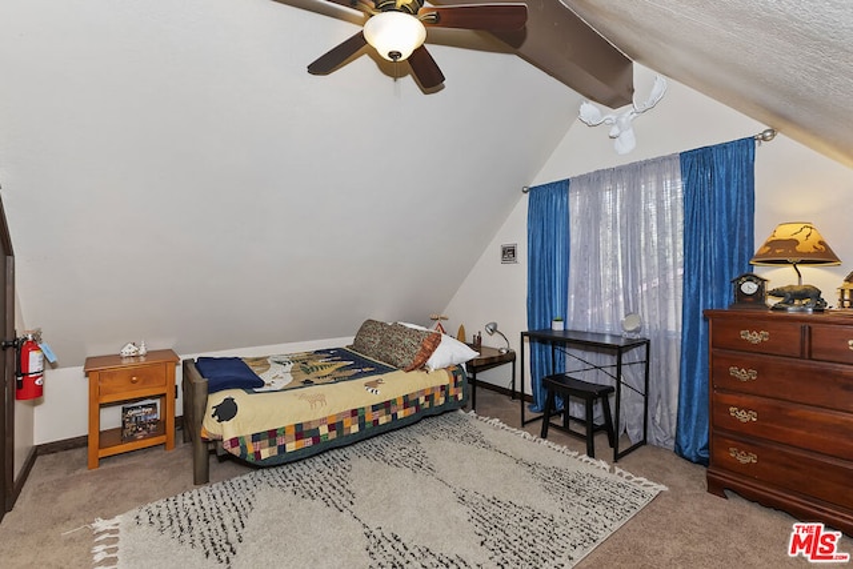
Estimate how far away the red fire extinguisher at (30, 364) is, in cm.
239.1
